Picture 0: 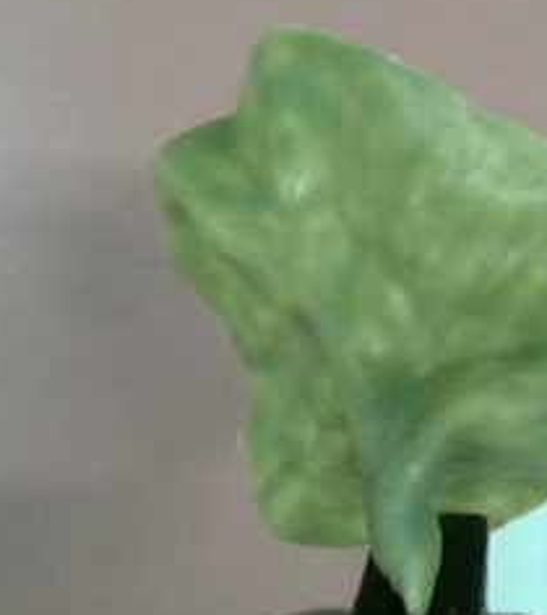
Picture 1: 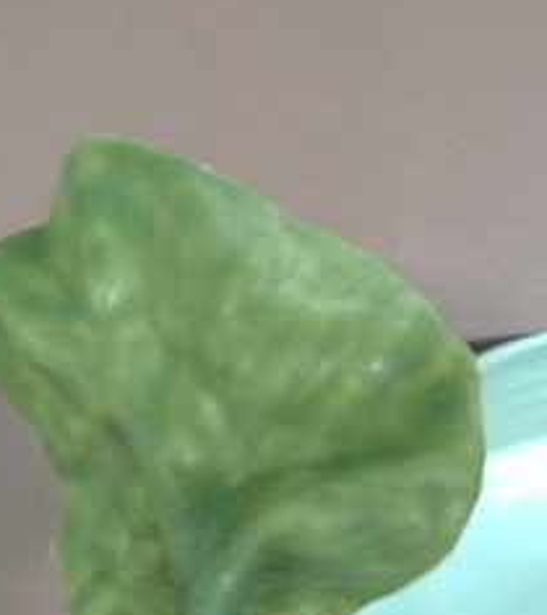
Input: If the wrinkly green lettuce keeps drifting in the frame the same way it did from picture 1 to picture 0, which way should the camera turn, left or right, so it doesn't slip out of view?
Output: right
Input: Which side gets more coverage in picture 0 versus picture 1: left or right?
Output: left
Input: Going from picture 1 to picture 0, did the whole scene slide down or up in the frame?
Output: up
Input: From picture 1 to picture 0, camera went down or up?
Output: down
